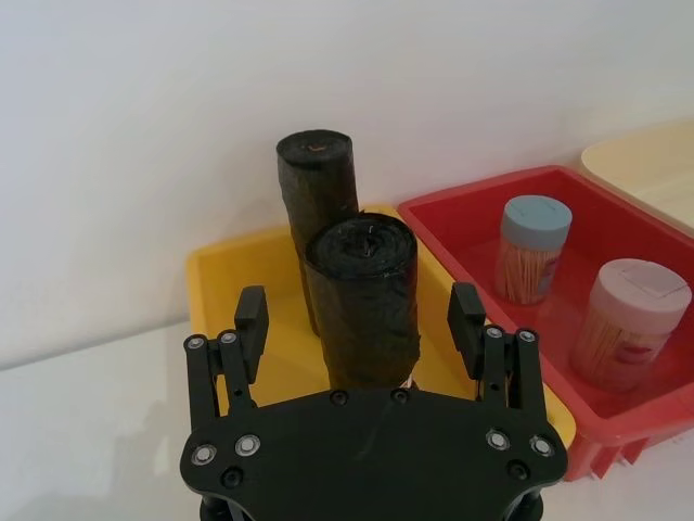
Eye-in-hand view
**which of point [536, 186] and point [437, 21] does the camera see from farther away**
point [536, 186]

**Point [307, 423] from point [612, 99], distance (meters)?**
0.462

**Estimate the camera's range to point [576, 480]. [meters]**
0.258

**What depth does the camera see point [307, 423] at (meters)?**
0.111

**what depth is point [422, 172] at
[meters]**
0.384

**Using depth, how far is point [576, 480] from point [437, 21] (meters)?**
0.325

**What's the distance to point [354, 36] from the camera position (meters)?**
0.296

